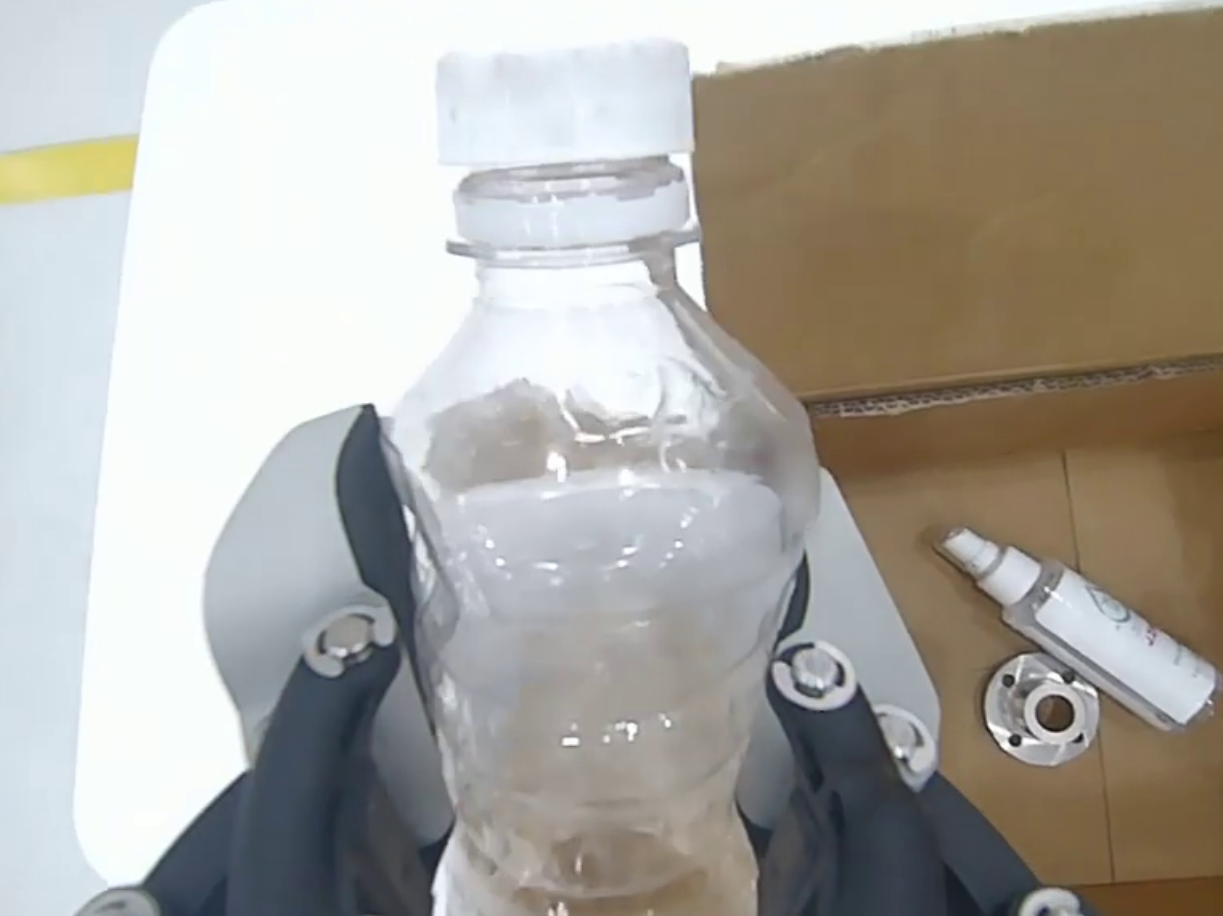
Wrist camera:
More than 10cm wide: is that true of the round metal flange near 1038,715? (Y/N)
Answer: N
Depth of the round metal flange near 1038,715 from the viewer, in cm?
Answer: 37.9
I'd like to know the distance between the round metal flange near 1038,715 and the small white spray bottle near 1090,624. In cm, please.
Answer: 5.6
